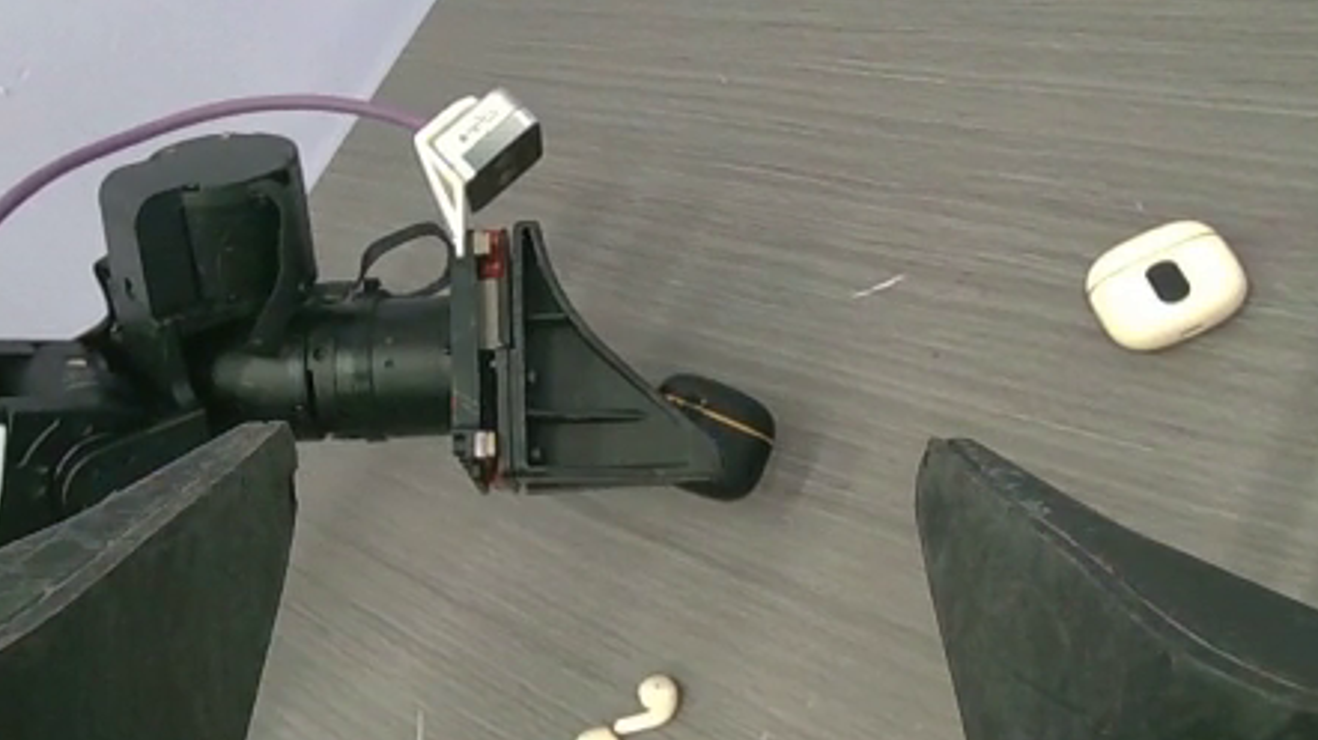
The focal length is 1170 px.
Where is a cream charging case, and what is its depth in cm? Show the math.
Location: (1170, 281)
Opposite edges: (1098, 316), (1234, 256)
Apparent span = sqrt((1234 - 1098)**2 + (316 - 256)**2) = 149 px
Actual span ~ 5.3 cm
Distance = focal length * actual span / apparent span = 1170 * 5.3 / 149 = 41.6 cm
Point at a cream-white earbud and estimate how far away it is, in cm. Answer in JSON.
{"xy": [660, 696], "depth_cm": 47.0}
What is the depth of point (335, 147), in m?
0.801
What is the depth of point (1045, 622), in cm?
10.6
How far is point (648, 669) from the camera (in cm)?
48.9
